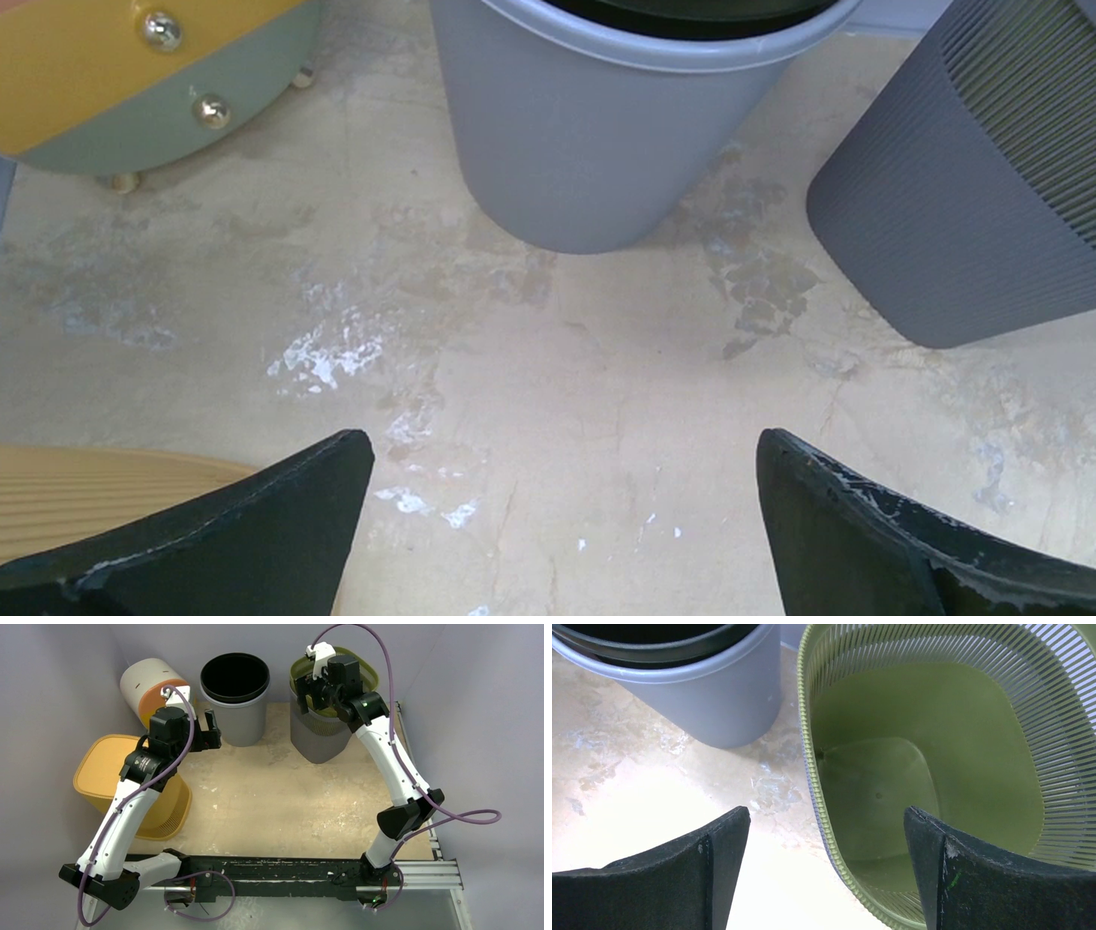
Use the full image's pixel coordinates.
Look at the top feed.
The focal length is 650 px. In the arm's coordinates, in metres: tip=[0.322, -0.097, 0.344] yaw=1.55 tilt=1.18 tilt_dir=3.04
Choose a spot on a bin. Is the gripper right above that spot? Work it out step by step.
Bin: at (598, 134)
Where the gripper would land: (501, 516)
Gap right in the image ≈ 0.032 m
Gap up in the image ≈ 0.183 m
Image right, in the arm's axes = (cos(yaw), sin(yaw)) = (cos(1.55), sin(1.55)) = (0.021, 1.000)
Image up, in the arm's axes = (-sin(yaw), cos(yaw)) = (-1.000, 0.021)
Move = gap right · image right + gap up · image up = 0.032 · (0.021, 1.000) + 0.183 · (-1.000, 0.021) = (-0.182, 0.036) m
New position = tip + move = (0.322, -0.097) + (-0.182, 0.036) = (0.140, -0.061) m
Distance to move = √((-0.182)² + 0.036²) = 0.186 m
Lined up (within 0.02 m)? 0.186 ≥ 0.02, so no
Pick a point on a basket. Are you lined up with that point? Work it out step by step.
Basket: at (988, 194)
Where the gripper would land: (501, 516)
Gap right in the image ≈ 0.279 m
Gap up in the image ≈ 0.183 m
Image right, in the arm's axes = (cos(yaw), sin(yaw)) = (cos(1.55), sin(1.55)) = (0.021, 1.000)
Image up, in the arm's axes = (-sin(yaw), cos(yaw)) = (-1.000, 0.021)
Move = gap right · image right + gap up · image up = 0.279 · (0.021, 1.000) + 0.183 · (-1.000, 0.021) = (-0.177, 0.283) m
New position = tip + move = (0.322, -0.097) + (-0.177, 0.283) = (0.145, 0.186) m
Distance to move = √((-0.177)² + 0.283²) = 0.334 m
Lined up (within 0.02 m)? 0.334 ≥ 0.02, so no
